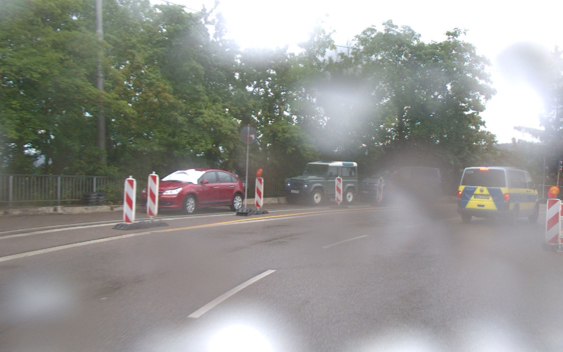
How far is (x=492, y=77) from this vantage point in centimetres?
3333

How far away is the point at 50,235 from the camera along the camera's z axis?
11792 mm

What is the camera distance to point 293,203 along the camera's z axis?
2565 centimetres

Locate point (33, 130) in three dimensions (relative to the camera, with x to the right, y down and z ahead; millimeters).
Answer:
(-7568, -1337, 16700)

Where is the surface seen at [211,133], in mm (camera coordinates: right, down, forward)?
(-3243, -1881, 25172)

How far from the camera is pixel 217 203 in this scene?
19185 millimetres

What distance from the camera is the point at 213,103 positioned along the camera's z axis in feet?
99.0

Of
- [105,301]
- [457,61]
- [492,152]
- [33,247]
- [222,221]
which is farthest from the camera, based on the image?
[492,152]

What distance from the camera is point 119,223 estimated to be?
48.1 ft

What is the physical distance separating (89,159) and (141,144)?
2035 mm

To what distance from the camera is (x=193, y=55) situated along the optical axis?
79.2 feet

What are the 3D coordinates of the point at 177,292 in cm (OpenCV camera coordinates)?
(-131, 140, 688)

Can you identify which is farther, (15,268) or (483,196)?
(483,196)

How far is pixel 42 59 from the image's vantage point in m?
16.7

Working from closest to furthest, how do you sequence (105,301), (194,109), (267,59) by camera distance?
1. (105,301)
2. (194,109)
3. (267,59)

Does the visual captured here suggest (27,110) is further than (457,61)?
No

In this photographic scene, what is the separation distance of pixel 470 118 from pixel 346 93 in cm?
1391

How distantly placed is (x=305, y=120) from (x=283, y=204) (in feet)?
22.3

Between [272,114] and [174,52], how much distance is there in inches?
424

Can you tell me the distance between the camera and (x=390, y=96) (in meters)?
38.4

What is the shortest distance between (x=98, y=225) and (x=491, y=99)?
90.4 ft

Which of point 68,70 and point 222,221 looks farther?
point 68,70

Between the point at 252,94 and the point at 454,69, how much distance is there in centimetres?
1250
